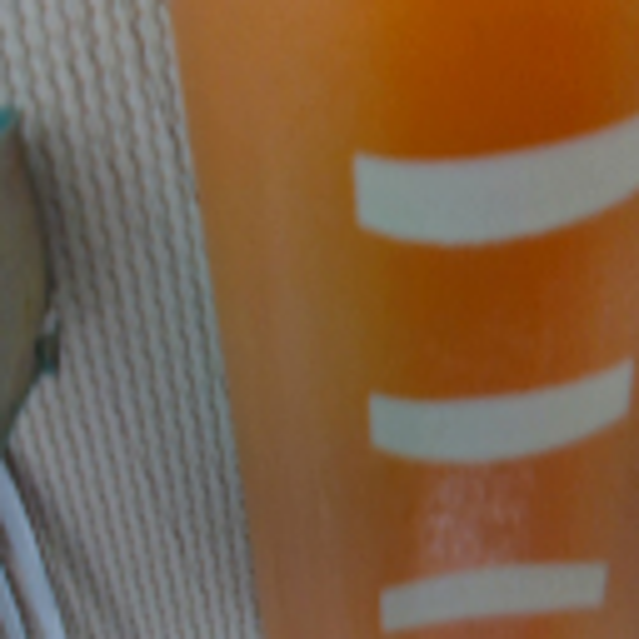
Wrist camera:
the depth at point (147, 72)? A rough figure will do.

The camera is 7 cm from point (147, 72).

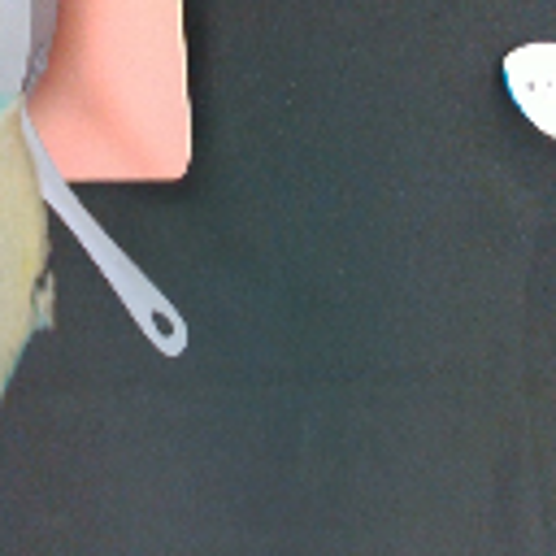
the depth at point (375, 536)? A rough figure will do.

The camera is 40 cm from point (375, 536).

